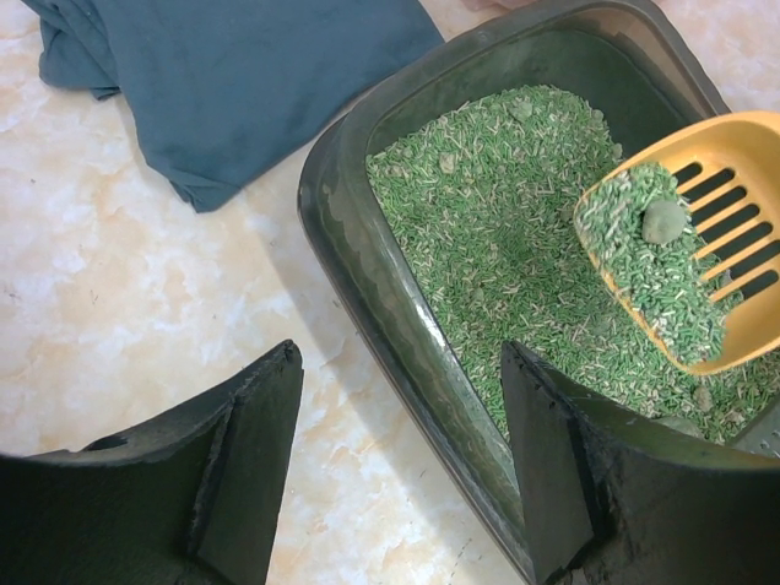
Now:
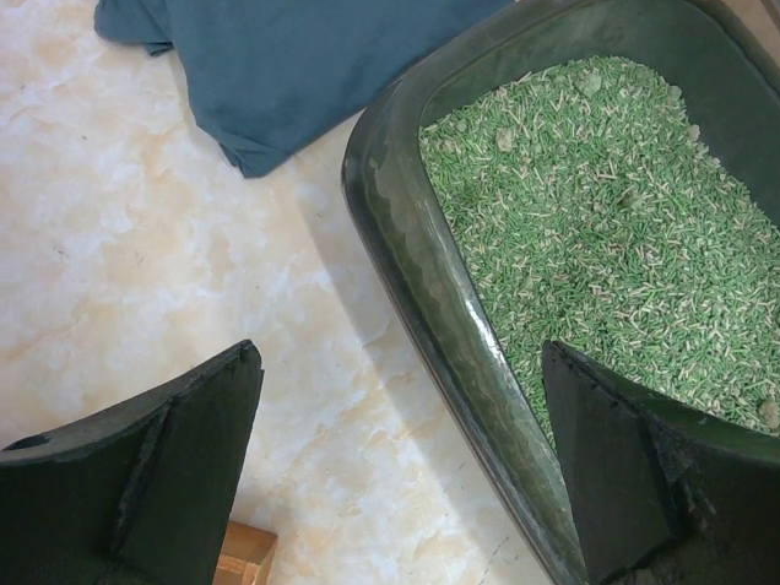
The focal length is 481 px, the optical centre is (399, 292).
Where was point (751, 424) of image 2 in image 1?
[687, 410]
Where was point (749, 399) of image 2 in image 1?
[684, 386]
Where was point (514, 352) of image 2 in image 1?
[469, 359]
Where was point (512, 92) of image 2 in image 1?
[452, 120]
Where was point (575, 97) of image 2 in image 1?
[510, 122]
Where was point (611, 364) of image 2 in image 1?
[559, 365]
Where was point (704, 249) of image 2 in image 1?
[637, 256]
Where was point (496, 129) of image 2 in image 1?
[439, 154]
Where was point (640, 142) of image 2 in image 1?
[571, 161]
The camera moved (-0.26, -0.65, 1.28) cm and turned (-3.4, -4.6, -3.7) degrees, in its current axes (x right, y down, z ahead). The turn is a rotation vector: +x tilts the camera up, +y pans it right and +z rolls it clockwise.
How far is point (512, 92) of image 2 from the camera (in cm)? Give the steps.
Same point in image 1: (452, 120)
Lens distortion: small
Corrected for the turn = (452, 120) rotated by (3.4, 4.6, 3.7) degrees = (506, 90)
Disparity in x = 506 - 512 = -6 px, too small to triangulate
Depth by eye: about 31.8 cm
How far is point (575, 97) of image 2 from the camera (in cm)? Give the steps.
Same point in image 1: (510, 122)
Lens distortion: small
Corrected for the turn = (510, 122) rotated by (3.4, 4.6, 3.7) degrees = (567, 94)
Disparity in x = 567 - 575 = -8 px, too small to triangulate
Depth by eye: about 31.7 cm
